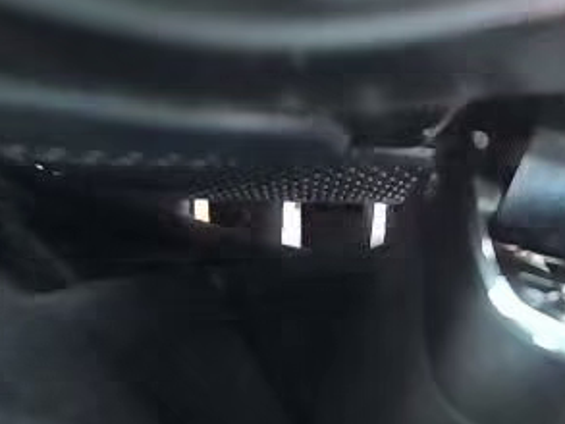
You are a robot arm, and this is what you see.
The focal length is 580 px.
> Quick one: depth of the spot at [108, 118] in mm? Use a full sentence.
The image puts the spot at [108, 118] at a depth of 69 millimeters.
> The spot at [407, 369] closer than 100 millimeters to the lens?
yes
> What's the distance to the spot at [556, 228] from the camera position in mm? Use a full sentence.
The depth at the spot at [556, 228] is 69 millimeters.
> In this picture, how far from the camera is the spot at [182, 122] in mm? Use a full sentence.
From the lens, the spot at [182, 122] is about 69 millimeters away.
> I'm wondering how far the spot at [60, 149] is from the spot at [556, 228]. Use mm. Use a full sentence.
As the crow flies, the spot at [556, 228] to the spot at [60, 149] is 61 millimeters.
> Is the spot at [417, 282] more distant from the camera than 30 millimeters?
yes
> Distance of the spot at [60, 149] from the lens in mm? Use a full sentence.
The spot at [60, 149] appears at a camera distance of 76 millimeters.
